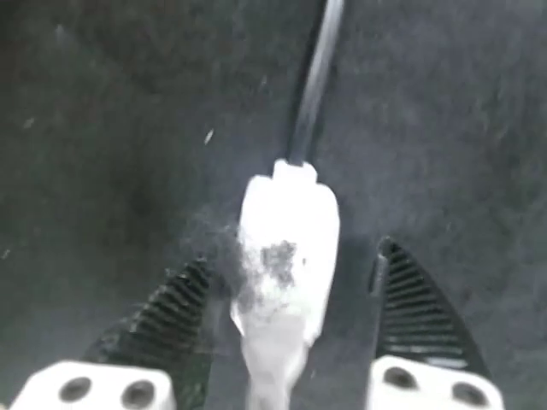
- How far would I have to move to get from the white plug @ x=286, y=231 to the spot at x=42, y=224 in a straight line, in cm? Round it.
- It comes to 8 centimetres.
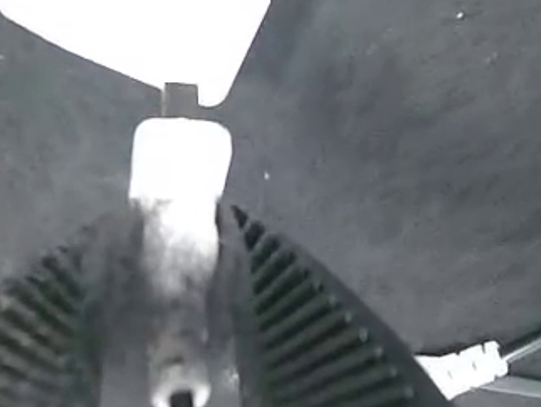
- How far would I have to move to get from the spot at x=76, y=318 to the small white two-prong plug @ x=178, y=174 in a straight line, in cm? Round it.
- It comes to 3 centimetres.
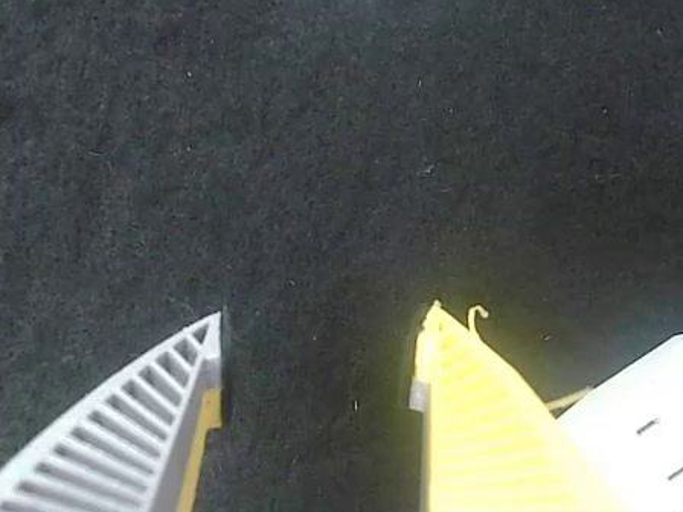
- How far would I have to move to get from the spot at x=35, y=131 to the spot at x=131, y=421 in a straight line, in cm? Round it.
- It comes to 11 centimetres.
